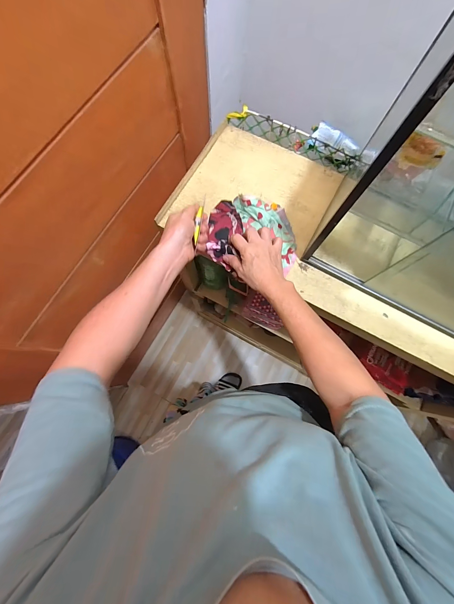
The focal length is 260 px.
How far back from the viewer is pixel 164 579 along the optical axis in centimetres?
16.5

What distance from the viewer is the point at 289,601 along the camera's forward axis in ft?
0.550

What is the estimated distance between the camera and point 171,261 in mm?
377

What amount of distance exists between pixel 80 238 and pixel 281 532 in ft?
1.905

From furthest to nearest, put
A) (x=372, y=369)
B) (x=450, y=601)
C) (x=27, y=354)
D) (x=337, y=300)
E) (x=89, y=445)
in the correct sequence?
(x=372, y=369) > (x=27, y=354) > (x=337, y=300) > (x=89, y=445) > (x=450, y=601)

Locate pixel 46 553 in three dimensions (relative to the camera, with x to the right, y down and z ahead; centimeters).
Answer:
(-11.6, 16.2, 16.6)

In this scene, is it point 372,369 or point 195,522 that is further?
point 372,369

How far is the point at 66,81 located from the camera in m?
0.370

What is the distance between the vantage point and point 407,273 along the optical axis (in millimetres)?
464

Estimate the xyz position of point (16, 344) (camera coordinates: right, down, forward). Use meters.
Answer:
(-0.434, 0.088, 0.534)

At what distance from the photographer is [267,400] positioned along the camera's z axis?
0.427 m

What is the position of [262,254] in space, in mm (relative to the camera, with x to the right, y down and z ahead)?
(62, -83, 449)

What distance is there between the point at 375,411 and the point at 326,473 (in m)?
0.104

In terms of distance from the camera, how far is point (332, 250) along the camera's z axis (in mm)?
508

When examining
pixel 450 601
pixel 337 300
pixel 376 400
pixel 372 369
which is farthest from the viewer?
pixel 372 369

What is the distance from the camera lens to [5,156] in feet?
1.136

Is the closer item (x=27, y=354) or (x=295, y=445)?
(x=295, y=445)

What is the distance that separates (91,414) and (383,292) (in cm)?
51.0

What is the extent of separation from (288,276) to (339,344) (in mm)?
172

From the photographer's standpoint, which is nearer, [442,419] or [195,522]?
[195,522]

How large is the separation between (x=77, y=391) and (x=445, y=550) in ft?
1.067

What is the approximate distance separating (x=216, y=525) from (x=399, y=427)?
22.3 centimetres

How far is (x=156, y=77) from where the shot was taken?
0.504 meters
